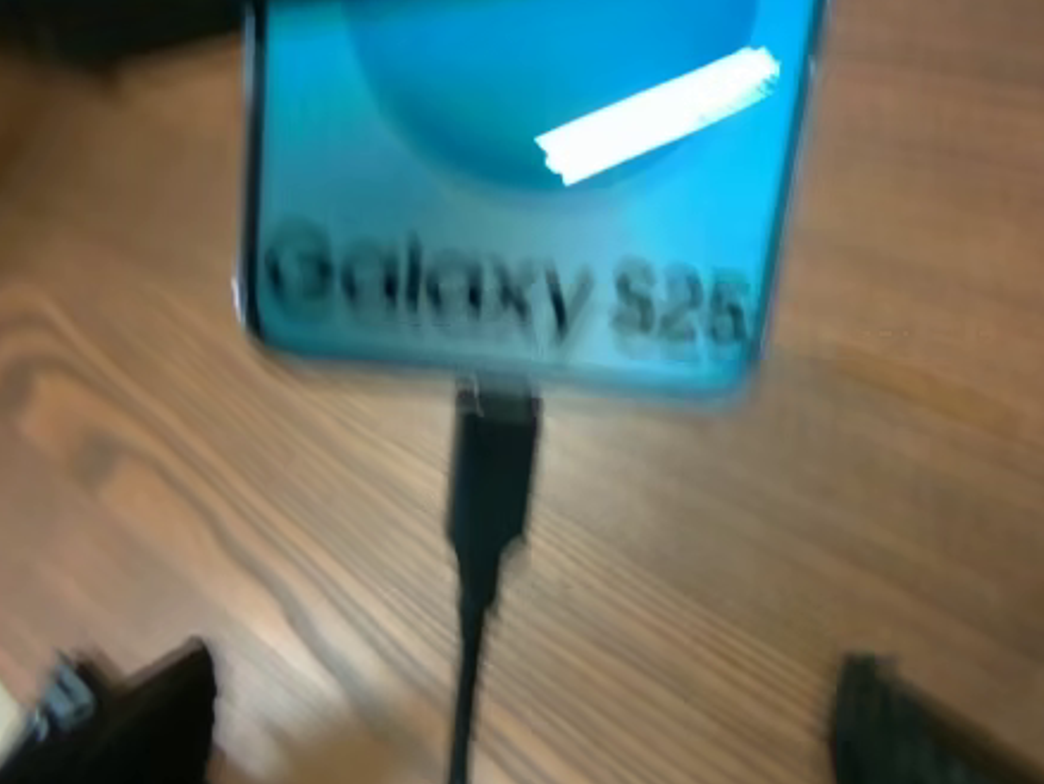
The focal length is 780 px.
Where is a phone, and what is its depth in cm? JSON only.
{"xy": [527, 132], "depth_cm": 9.3}
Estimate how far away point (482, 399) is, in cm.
10.6
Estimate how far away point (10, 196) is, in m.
0.680
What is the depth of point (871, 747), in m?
0.083
